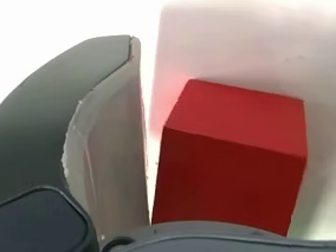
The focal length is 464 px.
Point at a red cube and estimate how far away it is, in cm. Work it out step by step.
Location: (233, 160)
Endpoints: (160, 149), (305, 166)
Span in the image = √((305 - 160)² + (166 - 149)²) = 146 px
Physical span ≈ 3.9 cm
Depth = focal length × physical span / span in the image = 464 × 3.9 / 146 = 12.4 cm
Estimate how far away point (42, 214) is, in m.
0.07
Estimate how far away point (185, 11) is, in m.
0.16
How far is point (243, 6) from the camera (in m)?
0.15
